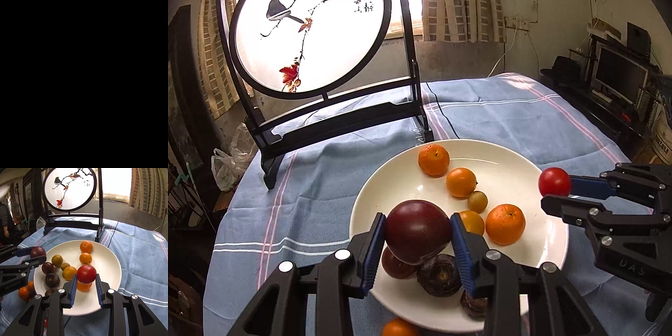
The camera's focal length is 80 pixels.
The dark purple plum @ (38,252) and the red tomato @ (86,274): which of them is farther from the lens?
The dark purple plum

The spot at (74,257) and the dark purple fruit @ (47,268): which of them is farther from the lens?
The spot at (74,257)

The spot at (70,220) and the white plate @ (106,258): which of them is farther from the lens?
The spot at (70,220)

